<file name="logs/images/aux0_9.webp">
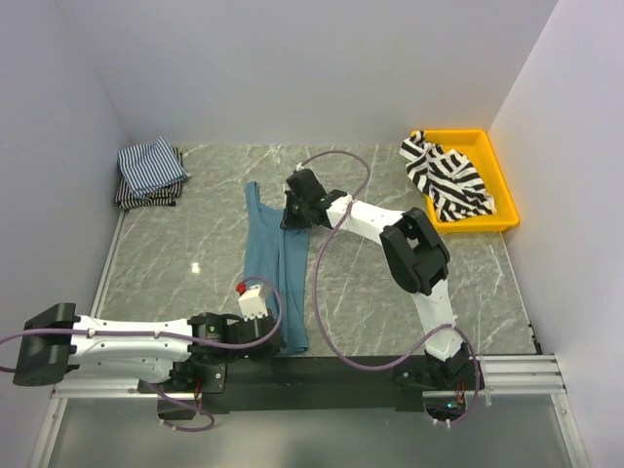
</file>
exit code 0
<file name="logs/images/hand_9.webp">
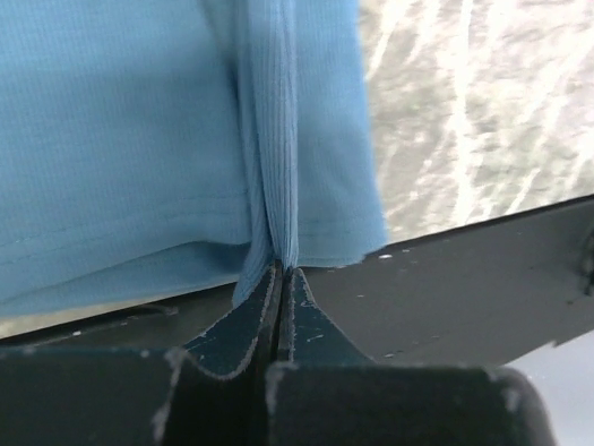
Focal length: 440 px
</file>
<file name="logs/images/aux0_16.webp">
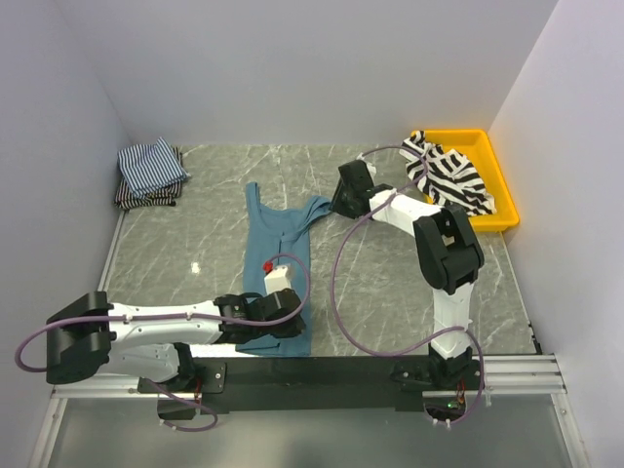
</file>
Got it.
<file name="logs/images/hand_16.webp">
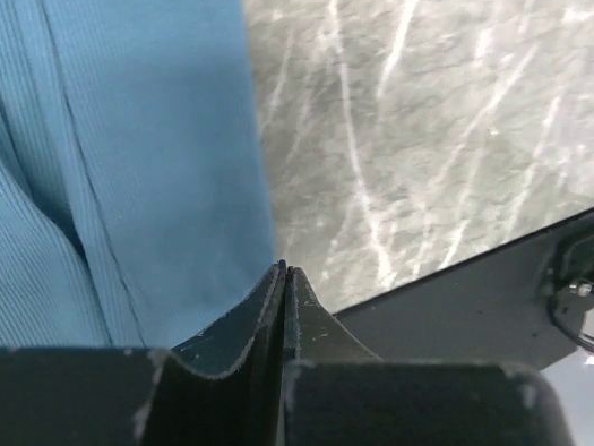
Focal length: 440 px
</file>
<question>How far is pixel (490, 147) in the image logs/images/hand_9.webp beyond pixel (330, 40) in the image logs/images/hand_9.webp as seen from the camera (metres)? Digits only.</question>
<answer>0.073</answer>
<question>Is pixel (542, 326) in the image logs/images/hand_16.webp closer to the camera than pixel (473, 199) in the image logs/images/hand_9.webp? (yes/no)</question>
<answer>No</answer>
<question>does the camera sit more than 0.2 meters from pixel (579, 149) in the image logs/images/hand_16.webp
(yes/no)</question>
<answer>Yes</answer>
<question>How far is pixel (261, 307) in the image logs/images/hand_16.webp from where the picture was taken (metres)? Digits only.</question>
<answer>0.104</answer>
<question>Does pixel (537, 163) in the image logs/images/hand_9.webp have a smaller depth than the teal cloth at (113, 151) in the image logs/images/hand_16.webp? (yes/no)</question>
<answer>No</answer>
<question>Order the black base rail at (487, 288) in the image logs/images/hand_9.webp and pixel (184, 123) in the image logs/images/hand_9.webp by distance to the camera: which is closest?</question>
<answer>pixel (184, 123) in the image logs/images/hand_9.webp</answer>
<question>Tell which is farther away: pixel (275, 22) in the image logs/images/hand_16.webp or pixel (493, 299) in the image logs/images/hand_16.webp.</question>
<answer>pixel (493, 299) in the image logs/images/hand_16.webp</answer>
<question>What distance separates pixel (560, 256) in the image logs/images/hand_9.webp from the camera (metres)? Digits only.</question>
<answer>0.302</answer>
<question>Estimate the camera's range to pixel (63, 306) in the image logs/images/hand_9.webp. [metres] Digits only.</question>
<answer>0.149</answer>
